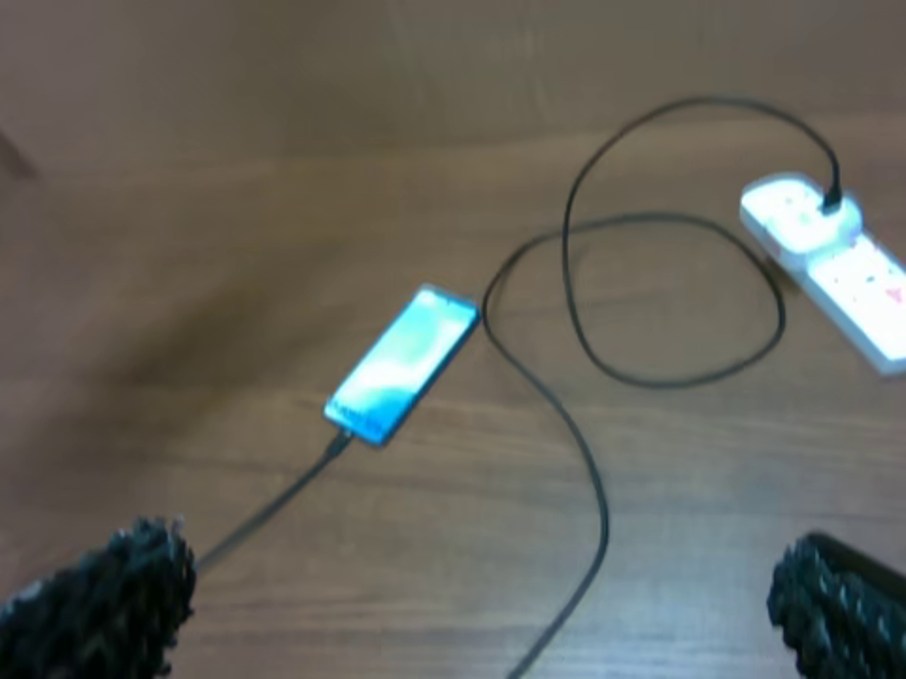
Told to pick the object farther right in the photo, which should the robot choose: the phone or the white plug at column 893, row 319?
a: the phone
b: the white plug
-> b
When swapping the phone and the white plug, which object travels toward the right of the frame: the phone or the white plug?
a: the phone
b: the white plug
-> a
